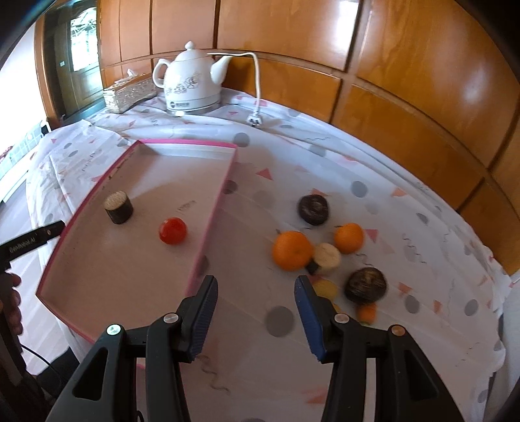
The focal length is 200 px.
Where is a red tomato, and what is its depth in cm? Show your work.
Pixel: (172, 230)
Endpoints: (173, 217), (173, 244)
Size in the image = 244 - 217 = 27 px
True size ≈ 2.7 cm
Distance from the camera = focal length × true size / size in the image = 200 × 2.7 / 27 = 20.0 cm
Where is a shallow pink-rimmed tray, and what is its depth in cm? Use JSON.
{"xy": [107, 273], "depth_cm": 17.1}
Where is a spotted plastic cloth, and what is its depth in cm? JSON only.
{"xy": [255, 369], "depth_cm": 14.3}
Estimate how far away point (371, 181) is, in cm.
29.4
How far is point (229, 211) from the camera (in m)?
0.242
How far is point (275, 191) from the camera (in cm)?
27.5
